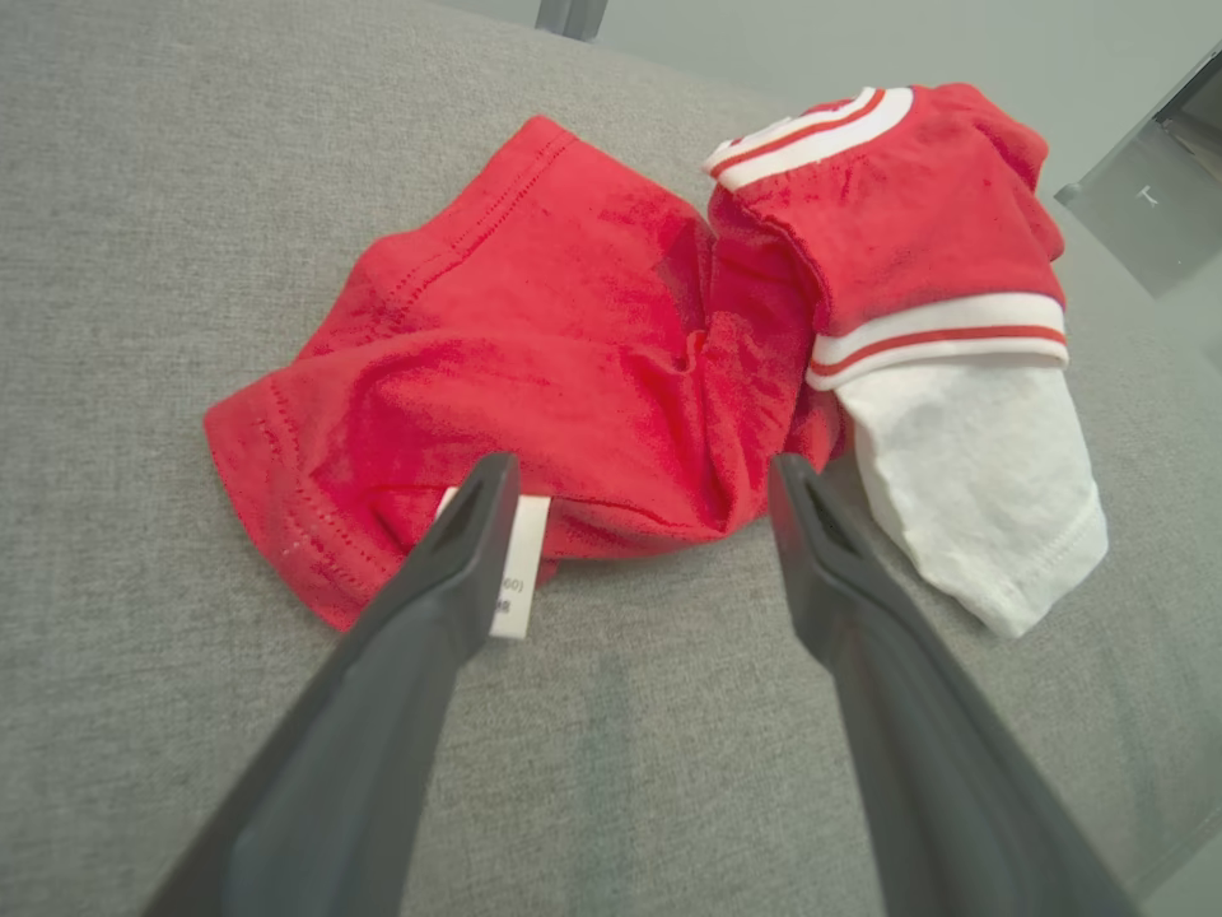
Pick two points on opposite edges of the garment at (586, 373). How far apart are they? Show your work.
Actual size ≈ 23.0 cm
Opposite edges: (252, 385), (1064, 358)
Size in pixels = √((1064 - 252)² + (385 - 358)²) = 812 px
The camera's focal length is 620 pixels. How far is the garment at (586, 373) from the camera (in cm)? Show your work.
Depth = focal length × actual size / size in pixels = 620 × 23.0 / 812 = 17.6 cm
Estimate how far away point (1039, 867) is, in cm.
5.1
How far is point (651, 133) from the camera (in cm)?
30.9
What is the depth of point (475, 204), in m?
0.208
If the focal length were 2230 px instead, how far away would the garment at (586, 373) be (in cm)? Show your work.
Depth = focal length × actual size / size in pixels = 2230 × 23.0 / 812 = 63.2 cm
